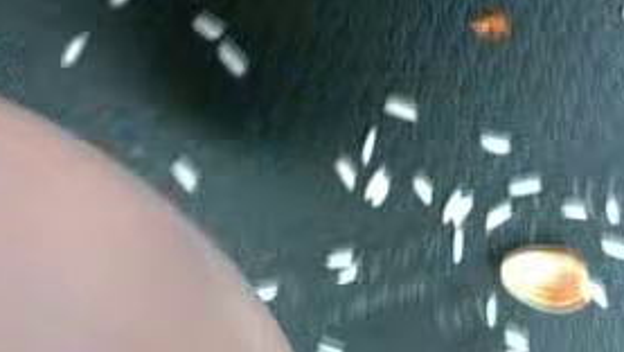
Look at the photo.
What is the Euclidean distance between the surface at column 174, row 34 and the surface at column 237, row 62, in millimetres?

approximately 14 mm

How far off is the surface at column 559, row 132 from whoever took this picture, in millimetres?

approximately 150 mm

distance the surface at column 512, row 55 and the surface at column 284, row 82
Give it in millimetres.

approximately 45 mm

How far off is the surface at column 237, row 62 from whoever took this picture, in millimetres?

approximately 150 mm

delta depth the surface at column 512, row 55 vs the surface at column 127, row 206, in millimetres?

approximately 62 mm

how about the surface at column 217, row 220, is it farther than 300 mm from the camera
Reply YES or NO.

NO

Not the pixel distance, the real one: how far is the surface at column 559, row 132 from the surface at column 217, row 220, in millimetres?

approximately 75 mm

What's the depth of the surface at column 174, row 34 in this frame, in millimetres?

approximately 148 mm

